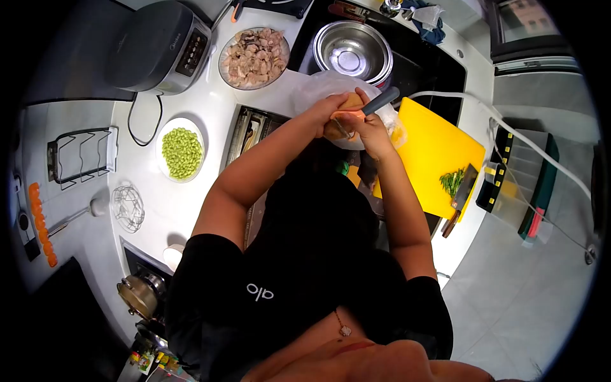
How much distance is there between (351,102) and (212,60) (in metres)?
0.45

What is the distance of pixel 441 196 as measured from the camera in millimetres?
579

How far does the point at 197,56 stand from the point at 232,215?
0.43 metres

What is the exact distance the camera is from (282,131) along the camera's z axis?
33.3 centimetres

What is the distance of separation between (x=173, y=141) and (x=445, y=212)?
0.99 meters

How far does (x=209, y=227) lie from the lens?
265 millimetres

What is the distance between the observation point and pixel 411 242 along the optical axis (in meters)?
0.30

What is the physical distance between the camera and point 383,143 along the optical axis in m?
0.33

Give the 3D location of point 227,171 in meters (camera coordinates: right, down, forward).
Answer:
(-0.142, -0.034, 0.329)

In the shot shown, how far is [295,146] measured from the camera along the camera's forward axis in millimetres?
348

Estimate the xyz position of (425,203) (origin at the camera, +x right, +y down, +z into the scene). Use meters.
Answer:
(0.410, 0.045, 0.591)

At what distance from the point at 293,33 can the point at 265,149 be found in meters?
0.41

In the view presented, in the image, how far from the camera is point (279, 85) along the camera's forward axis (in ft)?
1.60

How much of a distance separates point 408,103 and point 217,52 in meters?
0.60

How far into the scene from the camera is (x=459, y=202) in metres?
0.60

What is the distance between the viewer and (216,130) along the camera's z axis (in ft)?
1.74

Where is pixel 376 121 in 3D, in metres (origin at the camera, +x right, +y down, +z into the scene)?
(0.131, -0.132, 0.342)

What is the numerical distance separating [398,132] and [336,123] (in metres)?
0.26
